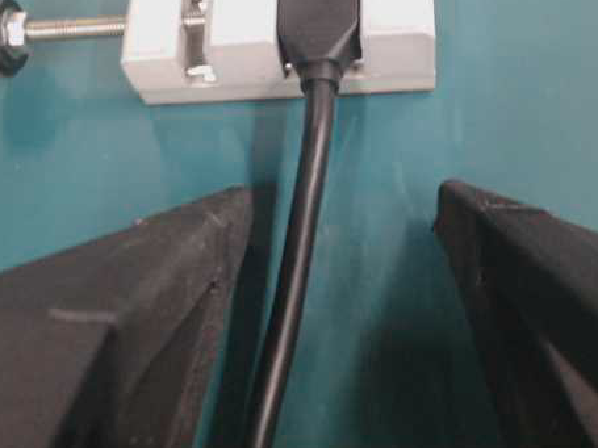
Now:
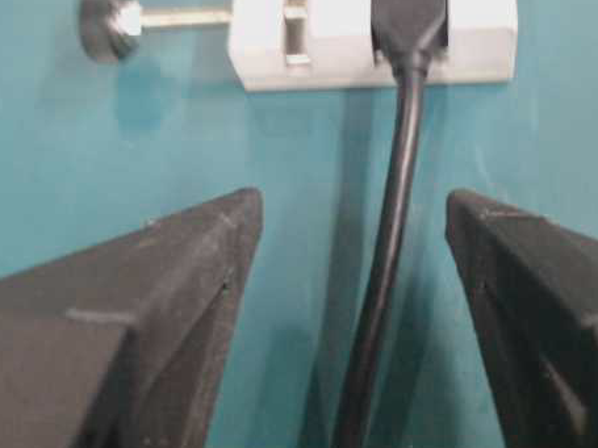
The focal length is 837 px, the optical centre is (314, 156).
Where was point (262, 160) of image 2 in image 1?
[164, 181]
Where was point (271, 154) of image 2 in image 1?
[174, 173]
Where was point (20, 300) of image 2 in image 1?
on the gripper
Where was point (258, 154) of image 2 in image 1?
[160, 173]
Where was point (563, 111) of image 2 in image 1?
[489, 117]
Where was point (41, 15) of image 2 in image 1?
out of view
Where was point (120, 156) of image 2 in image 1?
[8, 180]
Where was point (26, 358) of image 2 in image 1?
on the gripper
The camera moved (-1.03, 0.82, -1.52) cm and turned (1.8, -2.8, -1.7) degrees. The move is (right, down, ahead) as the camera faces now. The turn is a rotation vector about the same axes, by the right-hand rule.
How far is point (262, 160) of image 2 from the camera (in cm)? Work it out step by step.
In image 1: (164, 181)
Lens distortion: small
Corrected for the turn = (164, 181) rotated by (-1.8, 2.8, 1.7) degrees = (205, 203)
Shift in x = 205 - 262 = -57 px
Pixels from centre = 205 - 314 = -109 px
Depth = (focal length * move right - pixels from centre * move ahead) / shift = (837 * (-1.03) - (-109) * (-1.52)) / (-57) = (-862.11 - 165.68) / (-57) = -1027.79 / (-57) = 18.0 cm
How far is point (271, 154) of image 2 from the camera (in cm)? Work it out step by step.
In image 1: (174, 173)
Lens distortion: small
Corrected for the turn = (174, 173) rotated by (-1.8, 2.8, 1.7) degrees = (215, 196)
Shift in x = 215 - 271 = -56 px
Pixels from centre = 215 - 314 = -99 px
Depth = (focal length * move right - pixels from centre * move ahead) / shift = (837 * (-1.03) - (-99) * (-1.52)) / (-56) = (-862.11 - 150.48) / (-56) = -1012.59 / (-56) = 18.1 cm
